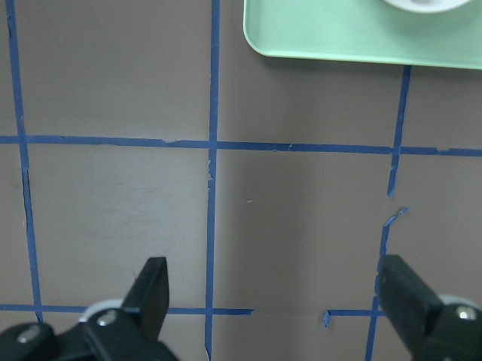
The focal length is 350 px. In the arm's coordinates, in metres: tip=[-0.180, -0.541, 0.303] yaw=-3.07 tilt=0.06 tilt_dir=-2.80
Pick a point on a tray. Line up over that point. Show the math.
Tray: pixel (352, 30)
Going straight down, the gripper lands at: (248, 164)
Error right in the image ~ 0.128 m
Error up in the image ~ 0.162 m
Image right, in the arm's axes = (cos(yaw), sin(yaw)) = (cos(-3.07), sin(-3.07)) = (-0.997, -0.072)
Image up, in the arm's axes = (-sin(yaw), cos(yaw)) = (0.072, -0.997)
Move = error right * image right + error up * image up = 0.128 * (-0.997, -0.072) + 0.162 * (0.072, -0.997) = (-0.116, -0.171) m
New position = tip + move = (-0.180, -0.541) + (-0.116, -0.171) = (-0.296, -0.712) m
Length of the move = sqrt((-0.116)**2 + (-0.171)**2) = 0.207 m
Lined up before the move (within 0.02 m)? 0.207 >= 0.02, so no
